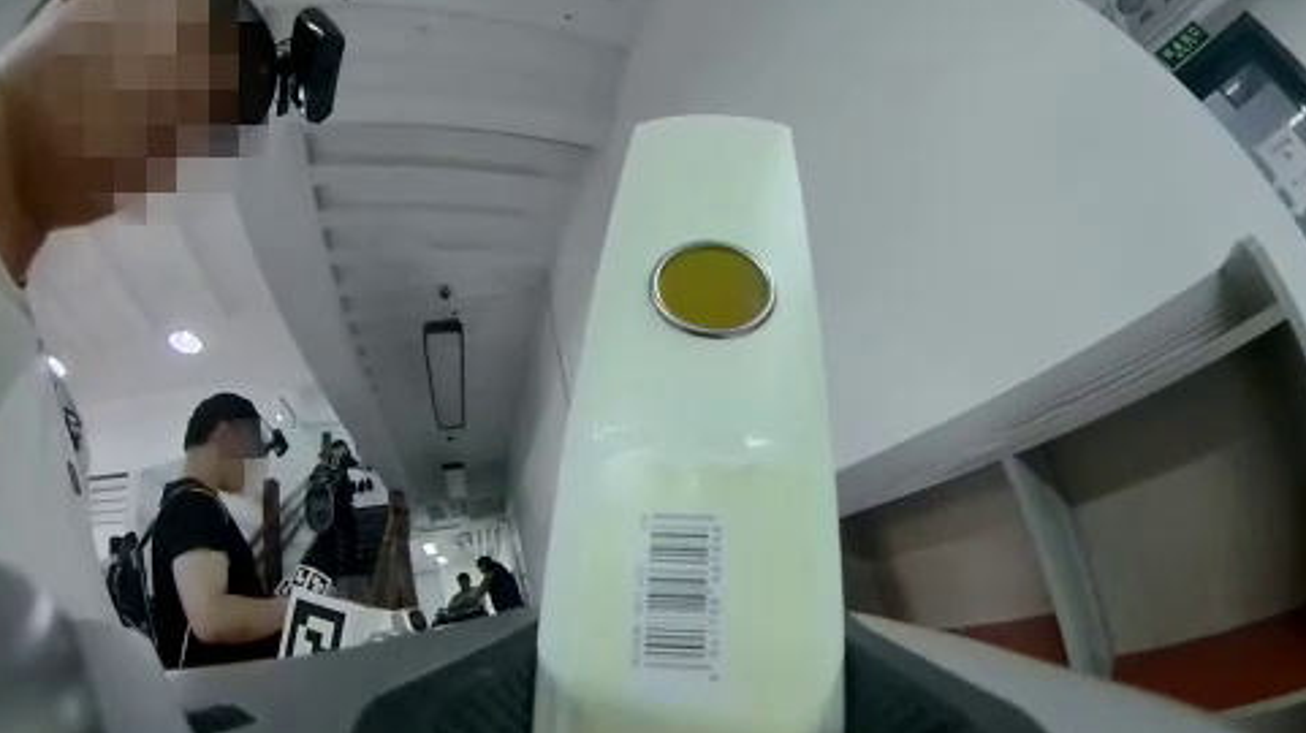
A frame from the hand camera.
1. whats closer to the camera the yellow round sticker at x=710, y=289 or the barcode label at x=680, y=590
barcode label
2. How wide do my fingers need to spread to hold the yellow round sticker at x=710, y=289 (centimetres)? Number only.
3
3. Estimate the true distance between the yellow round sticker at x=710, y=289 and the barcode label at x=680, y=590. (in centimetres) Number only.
7
